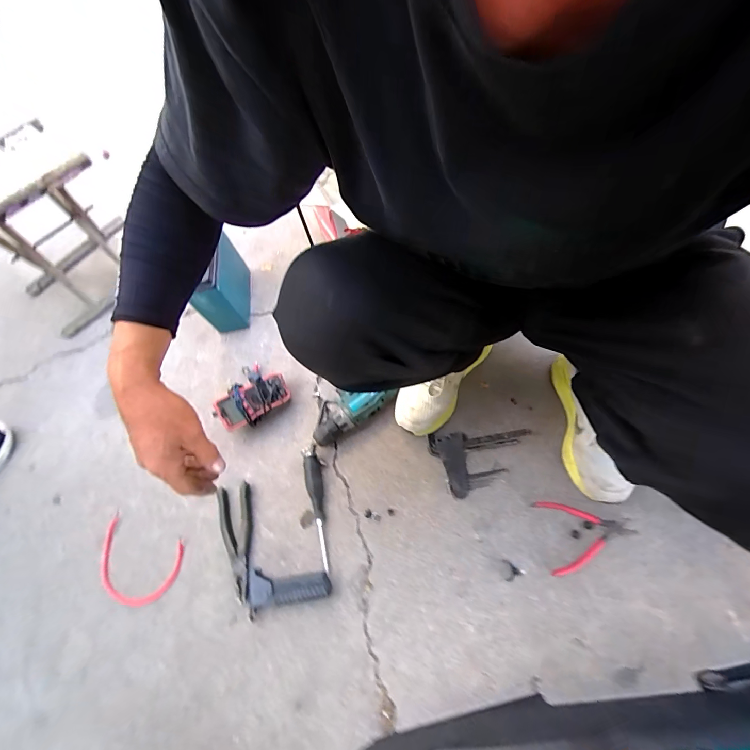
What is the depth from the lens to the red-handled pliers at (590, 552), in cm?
56.1
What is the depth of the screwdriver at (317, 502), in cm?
61.8
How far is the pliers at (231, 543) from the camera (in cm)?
61.2
